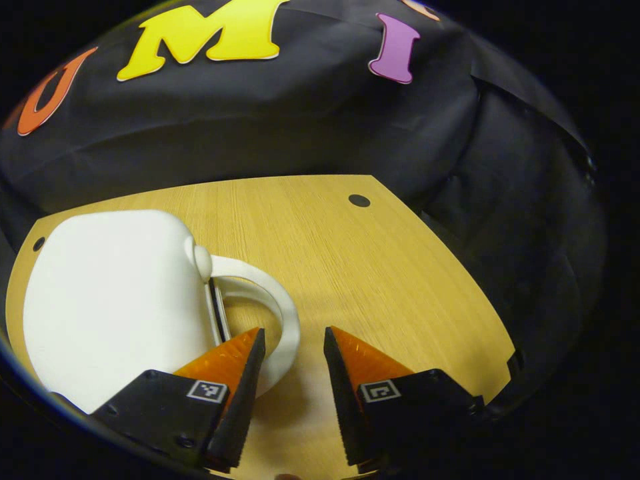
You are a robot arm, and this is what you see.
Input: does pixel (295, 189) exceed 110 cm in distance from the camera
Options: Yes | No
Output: No
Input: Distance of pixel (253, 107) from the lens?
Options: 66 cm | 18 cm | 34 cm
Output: 34 cm
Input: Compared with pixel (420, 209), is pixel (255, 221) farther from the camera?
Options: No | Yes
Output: No
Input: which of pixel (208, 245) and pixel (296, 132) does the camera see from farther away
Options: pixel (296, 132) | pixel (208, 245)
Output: pixel (296, 132)
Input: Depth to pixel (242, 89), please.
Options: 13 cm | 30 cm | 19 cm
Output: 30 cm
